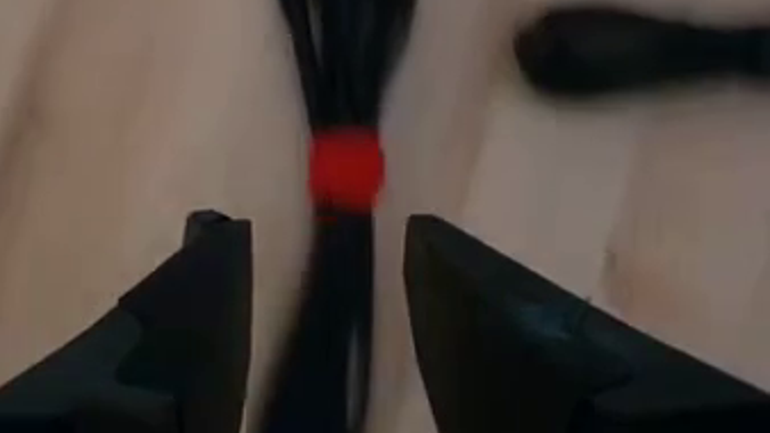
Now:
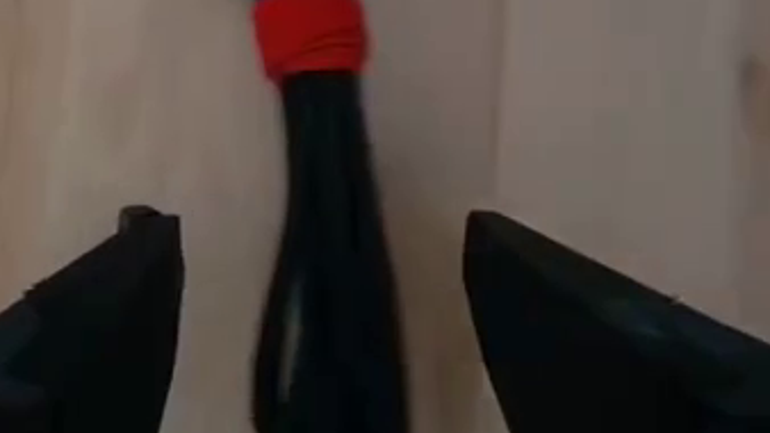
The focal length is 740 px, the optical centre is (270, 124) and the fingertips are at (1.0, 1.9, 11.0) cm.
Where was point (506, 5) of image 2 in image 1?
[472, 182]
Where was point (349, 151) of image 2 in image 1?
[361, 264]
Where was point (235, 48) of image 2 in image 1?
[285, 175]
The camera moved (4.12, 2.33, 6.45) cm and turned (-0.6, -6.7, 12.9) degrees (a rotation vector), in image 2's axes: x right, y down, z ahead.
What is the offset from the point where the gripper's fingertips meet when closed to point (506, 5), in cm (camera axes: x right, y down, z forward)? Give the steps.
Match in image 1: (472, 182)
Lens distortion: small
With the camera's turn undone = (472, 182) rotated by (0.6, 6.7, -12.9) degrees = (575, 118)
Disparity in y = 118 − 5 = 113 px
Pixels from centre = 118 − 124 = -6 px
Depth = (focal length × move down − pixels from centre × move ahead) ÷ disparity = (740 × 2.33 − (-6) × 6.45) ÷ 113 = (1724.2 − (-38.7)) ÷ 113 = 1762.9 ÷ 113 = 15.6 cm
Right of the camera = (x − centre x) × depth ÷ focal length = (506 − 270) × 15.6 ÷ 740 = 5.0 cm
Down from the camera = (y − centre y) × depth ÷ focal length = (5 − 124) × 15.6 ÷ 740 = -2.5 cm
Offset = (right, down, depth) − fingertips = (5.0, -2.5, 15.6) − (1.0, 1.9, 11.0) = (4.0, -4.4, 4.6) cm
Between the fingers? no
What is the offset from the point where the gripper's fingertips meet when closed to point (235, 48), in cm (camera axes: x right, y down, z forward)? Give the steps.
Match in image 1: (285, 175)
Lens distortion: small
With the camera's turn undone = (285, 175) rotated by (0.6, 6.7, -12.9) degrees = (382, 153)
Disparity in x = 382 − 235 = 147 px
Pixels from centre = 382 − 270 = 112 px
Depth = (focal length × move right − pixels from centre × move ahead) ÷ disparity = (740 × 4.12 − 112 × 6.45) ÷ 147 = (3048.8 − 722.4) ÷ 147 = 2326.4 ÷ 147 = 15.8 cm
Right of the camera = (x − centre x) × depth ÷ focal length = (235 − 270) × 15.8 ÷ 740 = -0.7 cm
Down from the camera = (y − centre y) × depth ÷ focal length = (48 − 124) × 15.8 ÷ 740 = -1.6 cm
Offset = (right, down, depth) − fingertips = (-0.7, -1.6, 15.8) − (1.0, 1.9, 11.0) = (-1.7, -3.5, 4.8) cm
Between the fingers? no
